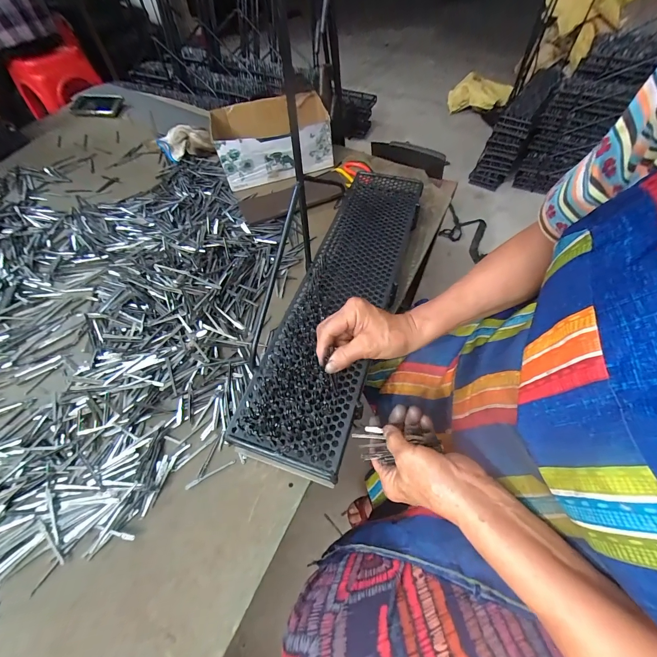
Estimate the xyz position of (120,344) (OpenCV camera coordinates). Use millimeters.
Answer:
(-356, 28, 530)

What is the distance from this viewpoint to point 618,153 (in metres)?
0.225

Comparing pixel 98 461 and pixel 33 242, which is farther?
pixel 33 242

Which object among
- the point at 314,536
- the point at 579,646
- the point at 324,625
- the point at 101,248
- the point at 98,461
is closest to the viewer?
the point at 579,646

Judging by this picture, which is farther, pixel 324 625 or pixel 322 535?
pixel 322 535

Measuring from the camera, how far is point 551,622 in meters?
0.221

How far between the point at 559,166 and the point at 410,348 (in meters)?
1.635

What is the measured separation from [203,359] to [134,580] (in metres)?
0.284

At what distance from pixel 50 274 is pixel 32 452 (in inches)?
15.41

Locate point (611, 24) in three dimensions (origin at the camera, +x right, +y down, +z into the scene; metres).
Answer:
(1.320, -1.419, 1.440)

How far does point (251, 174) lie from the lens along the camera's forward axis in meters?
0.786

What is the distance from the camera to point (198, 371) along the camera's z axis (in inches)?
19.66

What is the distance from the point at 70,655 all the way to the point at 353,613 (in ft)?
1.000

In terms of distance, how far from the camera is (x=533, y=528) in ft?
0.819

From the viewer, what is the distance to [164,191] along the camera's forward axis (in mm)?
813

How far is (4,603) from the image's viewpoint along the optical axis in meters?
0.352

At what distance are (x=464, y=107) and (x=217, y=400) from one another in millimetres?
2263

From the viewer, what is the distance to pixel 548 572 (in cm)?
22.7

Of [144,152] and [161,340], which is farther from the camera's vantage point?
[144,152]

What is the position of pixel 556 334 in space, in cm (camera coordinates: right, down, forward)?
(17.2, 0.5, 23.2)

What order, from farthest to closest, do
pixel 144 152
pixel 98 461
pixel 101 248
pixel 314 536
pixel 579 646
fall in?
pixel 144 152
pixel 314 536
pixel 101 248
pixel 98 461
pixel 579 646

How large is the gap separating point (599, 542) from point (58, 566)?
0.543 m

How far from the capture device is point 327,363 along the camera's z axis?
1.155 ft
